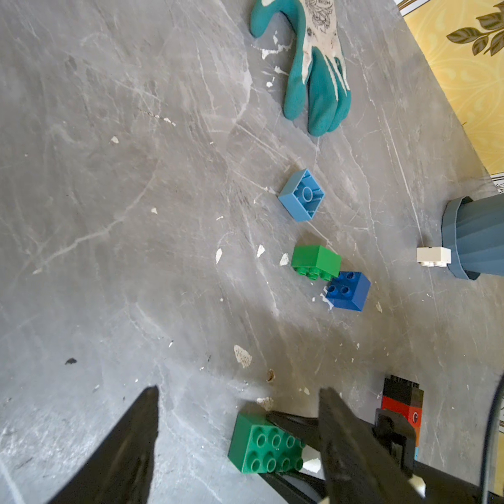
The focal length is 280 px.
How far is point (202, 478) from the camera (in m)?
0.209
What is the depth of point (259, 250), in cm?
25.1
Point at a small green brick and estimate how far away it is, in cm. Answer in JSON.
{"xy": [315, 261], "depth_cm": 24.8}
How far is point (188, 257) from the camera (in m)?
0.212
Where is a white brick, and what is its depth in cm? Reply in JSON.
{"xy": [433, 255], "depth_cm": 39.4}
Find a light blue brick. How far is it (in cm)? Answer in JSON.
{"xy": [302, 194], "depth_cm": 25.5}
